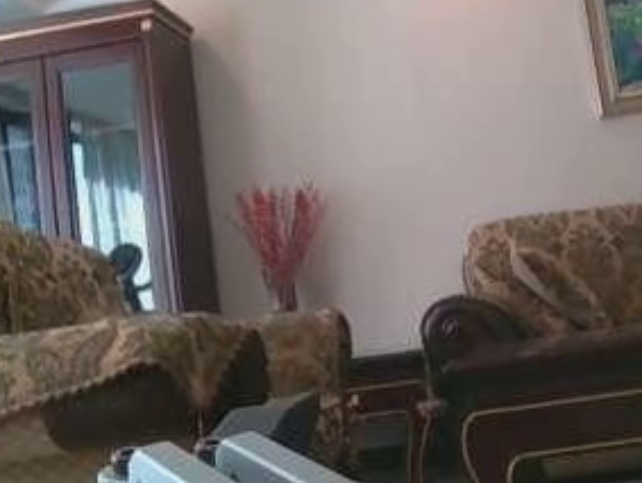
Estimate the camera's range to the spot at pixel (x=547, y=137).
[A] 3.56 metres
[B] 2.13 metres
[A]
Straight-line distance, the spot at pixel (x=173, y=75) to the spot at pixel (x=348, y=350)?
[A] 3.75 metres
[B] 1.77 metres
[C] 2.57 metres
[D] 5.47 metres
[B]
Distance of the spot at pixel (x=232, y=184) from the lens?
[A] 0.82 metres
[B] 1.79 metres
[C] 3.91 metres
[D] 8.55 metres
[C]
From this vantage point, how far off is the spot at pixel (x=173, y=75)?
[A] 0.88 metres
[B] 1.82 metres
[C] 3.78 metres
[C]
What is the distance between the camera and the spot at pixel (x=500, y=447)?
[A] 1.63 metres
[B] 2.80 metres
[A]
I need to know: is the spot at pixel (x=103, y=80) over 6 metres from the camera?
[A] Yes
[B] No
[B]
Which is closer to the camera if you compare the spot at pixel (x=348, y=350) and the spot at pixel (x=323, y=280)?
[A] the spot at pixel (x=348, y=350)
[B] the spot at pixel (x=323, y=280)
[A]
